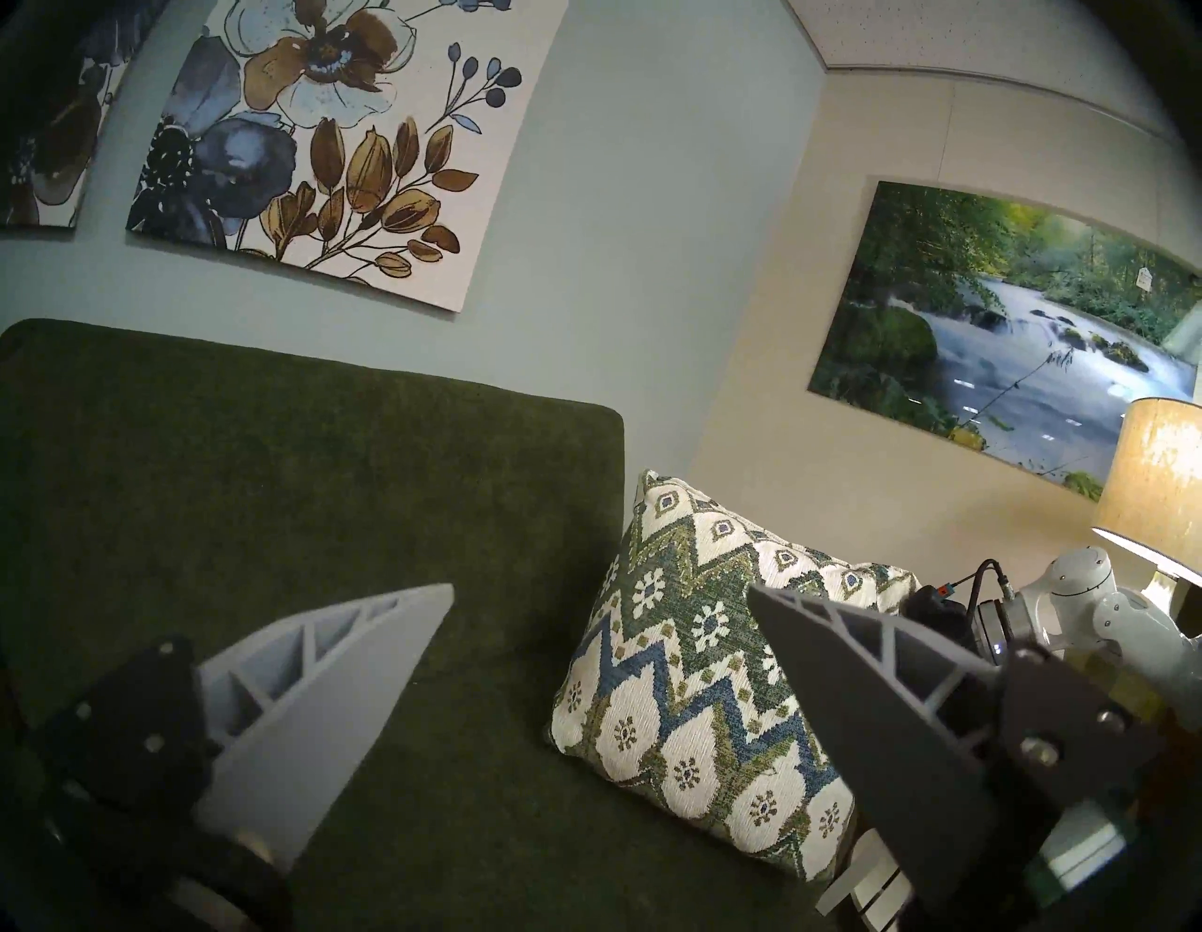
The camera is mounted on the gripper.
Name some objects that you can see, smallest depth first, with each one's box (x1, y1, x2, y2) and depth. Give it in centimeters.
green sofa: [0, 320, 827, 930]; 38.0 cm
floral canvas painting: [127, 0, 567, 311]; 68.4 cm

